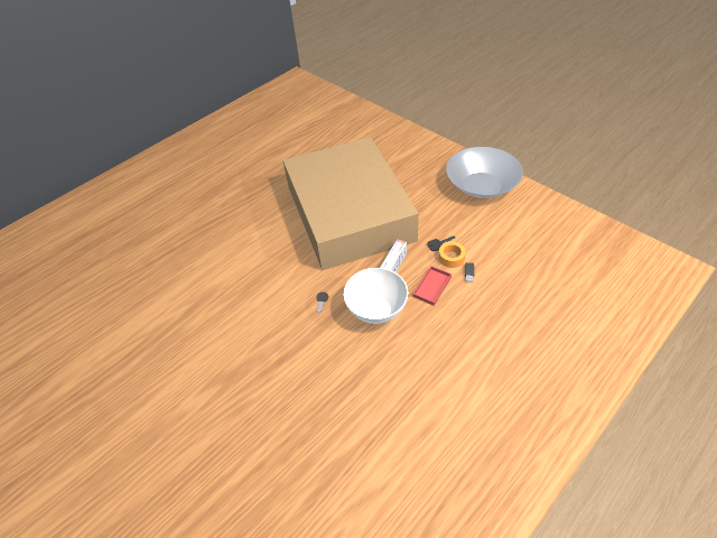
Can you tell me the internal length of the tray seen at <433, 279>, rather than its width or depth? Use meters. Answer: about 0.07 meters
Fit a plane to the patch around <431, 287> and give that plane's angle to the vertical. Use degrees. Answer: about 89°
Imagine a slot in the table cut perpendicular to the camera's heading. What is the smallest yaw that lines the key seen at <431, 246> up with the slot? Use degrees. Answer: about 25°
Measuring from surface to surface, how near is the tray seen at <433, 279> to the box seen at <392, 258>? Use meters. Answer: about 0.05 meters
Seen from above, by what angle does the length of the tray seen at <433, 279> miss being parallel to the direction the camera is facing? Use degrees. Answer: about 35°
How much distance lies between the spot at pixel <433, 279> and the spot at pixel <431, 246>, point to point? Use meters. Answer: about 0.08 meters
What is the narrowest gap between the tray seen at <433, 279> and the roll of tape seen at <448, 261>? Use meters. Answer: about 0.02 meters
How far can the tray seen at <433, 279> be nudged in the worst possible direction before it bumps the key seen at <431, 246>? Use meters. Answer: about 0.04 meters
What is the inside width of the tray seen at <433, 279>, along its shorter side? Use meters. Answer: about 0.04 meters
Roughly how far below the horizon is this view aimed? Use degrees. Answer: about 50°
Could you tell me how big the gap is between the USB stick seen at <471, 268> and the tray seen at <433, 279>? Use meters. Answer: about 0.02 meters
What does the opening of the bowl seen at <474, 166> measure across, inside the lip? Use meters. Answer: about 0.15 meters
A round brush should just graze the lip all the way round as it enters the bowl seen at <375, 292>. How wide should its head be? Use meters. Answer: about 0.10 meters
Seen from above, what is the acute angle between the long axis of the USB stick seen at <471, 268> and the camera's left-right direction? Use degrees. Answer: about 82°
